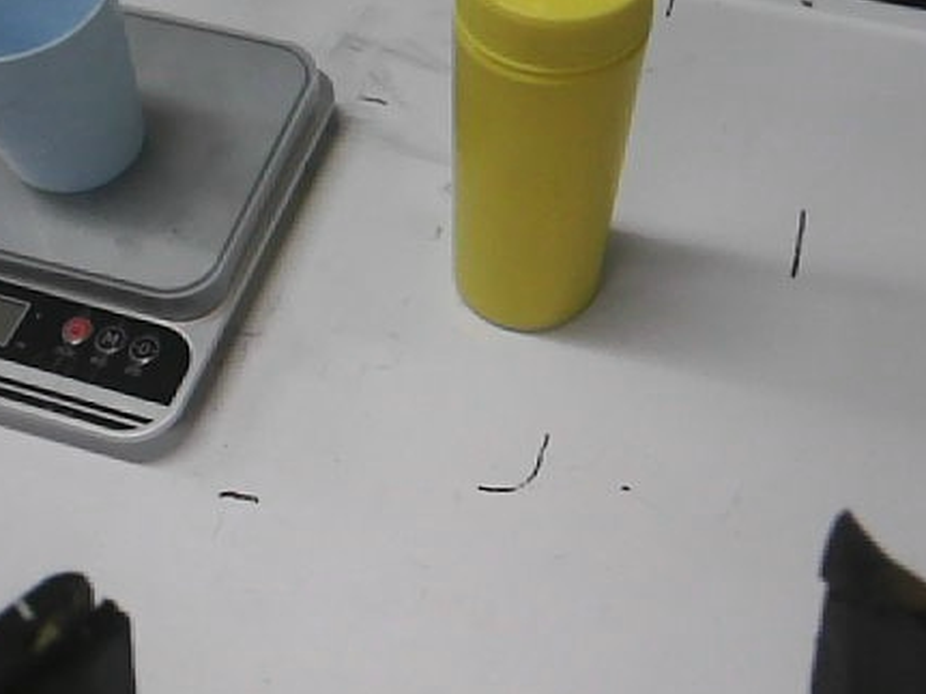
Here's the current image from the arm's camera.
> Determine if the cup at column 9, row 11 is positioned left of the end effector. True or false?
true
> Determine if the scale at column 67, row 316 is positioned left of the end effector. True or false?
true
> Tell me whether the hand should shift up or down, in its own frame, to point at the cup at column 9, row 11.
up
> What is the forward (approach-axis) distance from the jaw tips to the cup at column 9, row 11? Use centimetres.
32.9 centimetres
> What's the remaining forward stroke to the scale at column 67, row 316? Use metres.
0.301 metres
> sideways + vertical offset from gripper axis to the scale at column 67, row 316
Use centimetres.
left: 15.5 centimetres / down: 6.4 centimetres
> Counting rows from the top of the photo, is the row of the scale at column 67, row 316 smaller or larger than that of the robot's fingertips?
smaller
